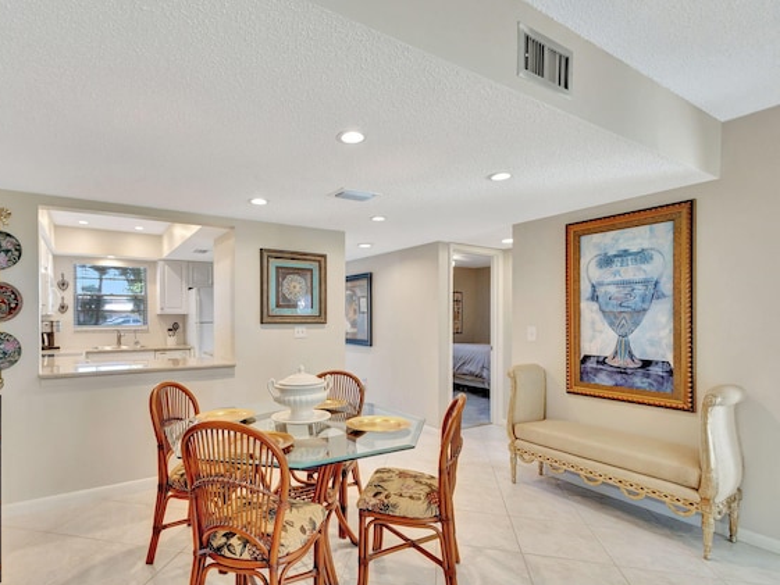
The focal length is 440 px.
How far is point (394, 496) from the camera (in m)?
2.05
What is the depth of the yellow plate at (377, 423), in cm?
231.7
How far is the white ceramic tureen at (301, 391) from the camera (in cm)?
226.0
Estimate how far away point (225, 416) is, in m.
2.44
